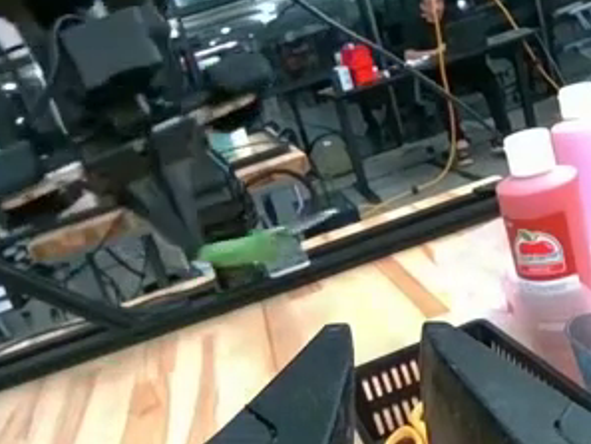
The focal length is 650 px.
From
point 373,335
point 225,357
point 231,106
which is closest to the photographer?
point 231,106

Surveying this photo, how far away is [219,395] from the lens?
0.57 meters

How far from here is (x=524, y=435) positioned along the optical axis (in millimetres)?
66

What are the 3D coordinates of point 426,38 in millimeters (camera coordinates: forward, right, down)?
(4128, 835, -1155)

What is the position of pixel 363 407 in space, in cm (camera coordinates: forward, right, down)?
(41.3, 4.4, 11.9)

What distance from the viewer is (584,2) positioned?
434.8cm

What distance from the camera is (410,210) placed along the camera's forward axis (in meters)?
0.87

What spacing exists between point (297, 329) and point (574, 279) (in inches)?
12.80

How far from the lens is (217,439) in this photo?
68mm

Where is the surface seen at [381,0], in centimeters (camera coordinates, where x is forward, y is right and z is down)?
(405.2, 53.3, -135.9)

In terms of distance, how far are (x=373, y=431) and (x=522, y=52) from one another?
13.686ft

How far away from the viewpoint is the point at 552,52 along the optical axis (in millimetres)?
4313

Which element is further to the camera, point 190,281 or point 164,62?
point 190,281

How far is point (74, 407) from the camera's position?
0.64 meters

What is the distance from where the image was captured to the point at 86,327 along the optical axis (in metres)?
0.81

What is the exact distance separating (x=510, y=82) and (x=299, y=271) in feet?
12.94

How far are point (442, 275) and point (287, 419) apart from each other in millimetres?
616

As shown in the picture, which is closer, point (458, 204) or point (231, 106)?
point (231, 106)

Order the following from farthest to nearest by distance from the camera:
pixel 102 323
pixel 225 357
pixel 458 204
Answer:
pixel 458 204
pixel 102 323
pixel 225 357

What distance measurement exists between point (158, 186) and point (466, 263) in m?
0.39

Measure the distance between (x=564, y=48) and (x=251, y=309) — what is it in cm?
429.6

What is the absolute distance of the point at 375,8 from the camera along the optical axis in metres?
4.05
